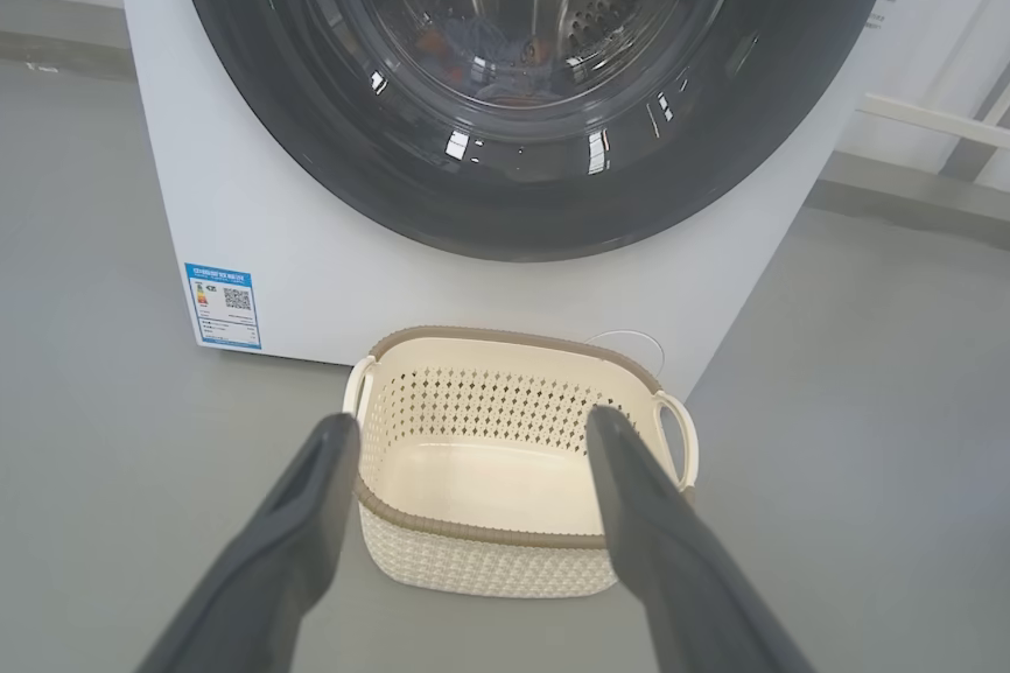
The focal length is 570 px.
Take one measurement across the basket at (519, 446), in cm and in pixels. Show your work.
Actual size ≈ 23.2 cm
Opposite edges: (505, 596), (530, 336)
Size in the image = √((530 - 505)² + (596 - 336)²) = 261 px
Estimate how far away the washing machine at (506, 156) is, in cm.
47.9
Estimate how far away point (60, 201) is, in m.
0.806
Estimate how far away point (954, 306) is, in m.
1.047
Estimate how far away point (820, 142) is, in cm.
46.8
